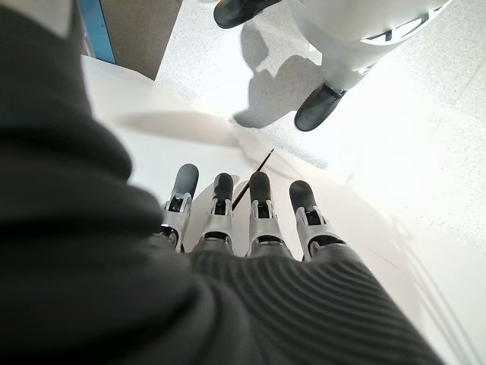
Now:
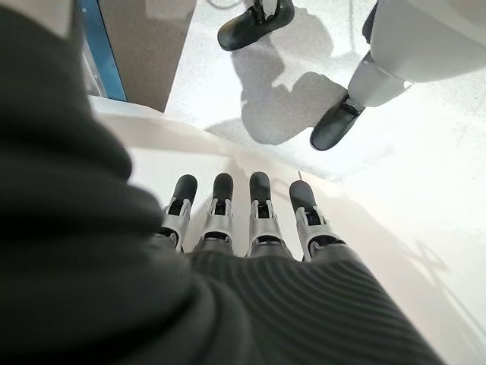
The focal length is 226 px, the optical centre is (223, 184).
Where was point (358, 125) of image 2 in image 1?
[340, 108]
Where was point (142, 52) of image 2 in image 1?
[136, 16]
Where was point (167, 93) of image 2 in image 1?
[159, 61]
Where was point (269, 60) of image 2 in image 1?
[262, 35]
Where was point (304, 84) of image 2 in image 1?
[293, 64]
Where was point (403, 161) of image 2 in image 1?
[378, 147]
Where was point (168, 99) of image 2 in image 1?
[160, 66]
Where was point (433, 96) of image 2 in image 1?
[414, 86]
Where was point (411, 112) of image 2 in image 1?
[391, 100]
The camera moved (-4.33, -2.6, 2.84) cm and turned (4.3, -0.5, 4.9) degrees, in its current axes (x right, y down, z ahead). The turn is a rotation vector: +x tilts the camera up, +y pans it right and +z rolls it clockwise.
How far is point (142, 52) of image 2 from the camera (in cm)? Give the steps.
Match in image 1: (136, 16)
Lens distortion: small
Corrected for the turn = (136, 16) rotated by (-4.3, 0.5, -4.9) degrees = (130, 49)
Disparity in x = 130 - 142 = -12 px
Pixels from centre = 130 - 223 = -93 px
Depth = (focal length * move right - pixels from centre * move ahead) / disparity = (226 * (-4.33) - (-93) * 2.84) / (-12) = (-978.58 - (-264.12)) / (-12) = -714.46 / (-12) = 59.5 cm
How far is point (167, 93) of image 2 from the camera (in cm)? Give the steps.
Match in image 1: (159, 61)
Lens distortion: small
Corrected for the turn = (159, 61) rotated by (-4.3, 0.5, -4.9) degrees = (154, 88)
Disparity in x = 154 - 167 = -13 px
Pixels from centre = 154 - 223 = -69 px
Depth = (focal length * move right - pixels from centre * move ahead) / disparity = (226 * (-4.33) - (-69) * 2.84) / (-13) = (-978.58 - (-195.96)) / (-13) = -782.62 / (-13) = 60.2 cm
